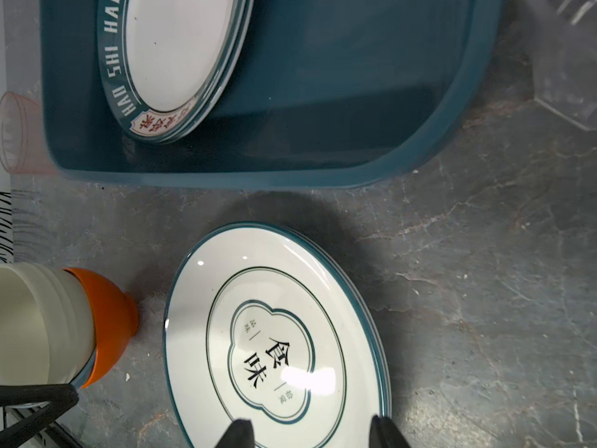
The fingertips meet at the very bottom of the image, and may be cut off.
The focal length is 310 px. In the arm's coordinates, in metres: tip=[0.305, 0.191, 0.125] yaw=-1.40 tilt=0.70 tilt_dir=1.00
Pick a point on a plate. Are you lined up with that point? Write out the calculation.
Plate: at (274, 355)
Going straight down, the gripper lands at: (405, 338)
Gap right in the picture ≈ -0.093 m
Gap up in the picture ≈ -0.022 m
Picture right, in the arm's axes = (cos(yaw), sin(yaw)) = (cos(-1.40), sin(-1.40)) = (0.170, -0.985)
Picture up, in the arm's axes = (-sin(yaw), cos(yaw)) = (0.985, 0.170)
Move = gap right · picture right + gap up · picture up = -0.093 · (0.170, -0.985) + (-0.022) · (0.985, 0.170) = (-0.037, 0.088) m
New position = tip + move = (0.305, 0.191) + (-0.037, 0.088) = (0.268, 0.279) m
Length of the move = √((-0.037)² + 0.088²) = 0.095 m
Lined up (within 0.02 m)? 0.095 ≥ 0.02, so no
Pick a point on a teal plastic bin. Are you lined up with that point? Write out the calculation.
Teal plastic bin: at (358, 74)
Going straight down, the gripper lands at: (405, 338)
Gap right in the picture ≈ -0.025 m
Gap up in the picture ≈ 0.153 m
Picture right, in the arm's axes = (cos(yaw), sin(yaw)) = (cos(-1.40), sin(-1.40)) = (0.170, -0.985)
Picture up, in the arm's axes = (-sin(yaw), cos(yaw)) = (0.985, 0.170)
Move = gap right · picture right + gap up · picture up = -0.025 · (0.170, -0.985) + 0.153 · (0.985, 0.170) = (0.146, 0.051) m
New position = tip + move = (0.305, 0.191) + (0.146, 0.051) = (0.451, 0.242) m
Length of the move = √(0.146² + 0.051²) = 0.155 m
Lined up (within 0.02 m)? 0.155 ≥ 0.02, so no
